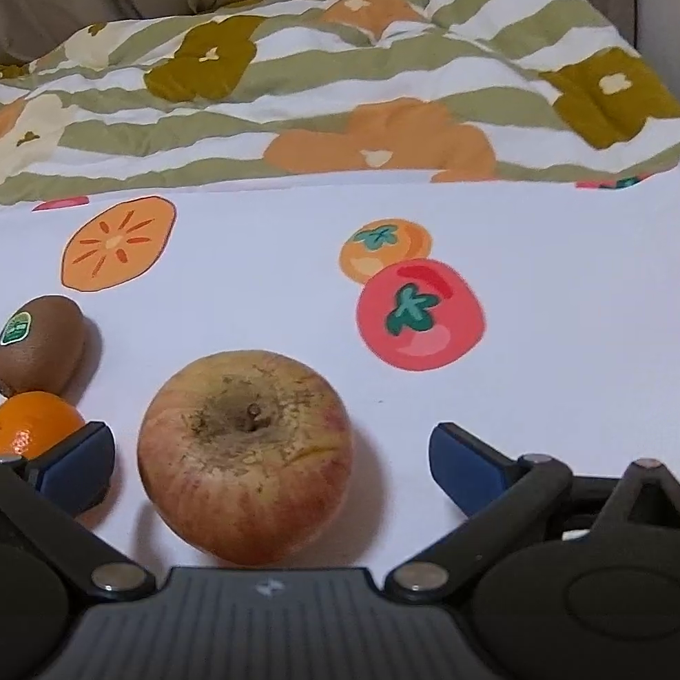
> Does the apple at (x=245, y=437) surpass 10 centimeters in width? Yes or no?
no
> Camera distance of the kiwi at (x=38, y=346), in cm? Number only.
23.2
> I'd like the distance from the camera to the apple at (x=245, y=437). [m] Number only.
0.144
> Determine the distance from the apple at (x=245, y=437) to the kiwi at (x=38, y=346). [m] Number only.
0.137
